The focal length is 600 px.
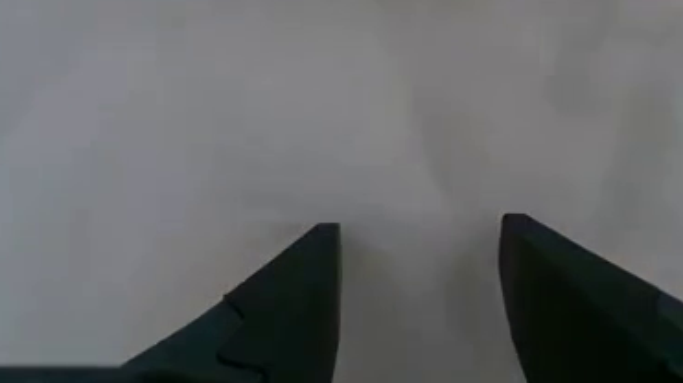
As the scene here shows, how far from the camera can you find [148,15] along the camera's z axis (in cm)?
13.8

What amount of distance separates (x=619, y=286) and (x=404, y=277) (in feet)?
0.149

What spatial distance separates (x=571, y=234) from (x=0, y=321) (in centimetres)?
11.7

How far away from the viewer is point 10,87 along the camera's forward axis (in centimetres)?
14.0

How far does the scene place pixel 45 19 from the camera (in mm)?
143

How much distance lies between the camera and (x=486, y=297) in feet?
0.365

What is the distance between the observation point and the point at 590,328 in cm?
7.1

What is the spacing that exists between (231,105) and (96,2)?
0.045 meters

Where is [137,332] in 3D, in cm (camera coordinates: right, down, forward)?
(-4.1, 2.8, 12.3)

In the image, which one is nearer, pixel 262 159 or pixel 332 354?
pixel 332 354

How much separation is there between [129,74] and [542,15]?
92mm

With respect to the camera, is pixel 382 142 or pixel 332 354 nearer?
pixel 332 354

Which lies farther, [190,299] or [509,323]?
[190,299]

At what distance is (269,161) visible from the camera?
4.91 inches

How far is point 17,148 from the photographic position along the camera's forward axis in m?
0.136

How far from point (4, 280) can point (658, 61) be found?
0.142 metres

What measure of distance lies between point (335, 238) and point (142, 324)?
0.164 feet

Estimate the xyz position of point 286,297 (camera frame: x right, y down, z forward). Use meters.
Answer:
(-0.007, 0.013, 0.075)

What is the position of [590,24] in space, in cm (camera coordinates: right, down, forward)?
(5.1, -3.4, 11.8)

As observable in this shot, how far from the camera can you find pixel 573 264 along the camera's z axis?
0.083 metres

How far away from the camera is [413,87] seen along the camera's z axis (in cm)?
12.3
